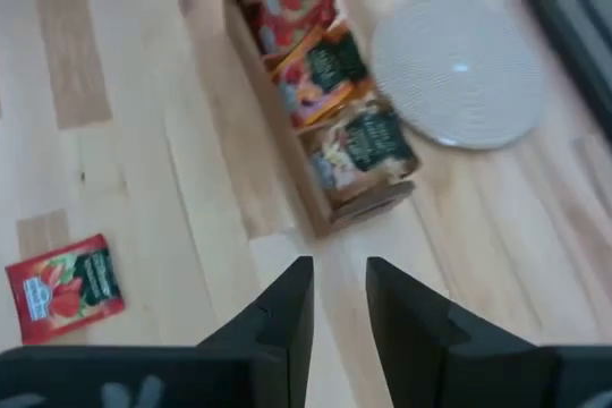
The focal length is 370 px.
wrist-cam fingertip alignment to the red strawberry tea sachet - 19.8 cm left, 10.6 cm down.
the red strawberry tea sachet camera depth - 28.6 cm.
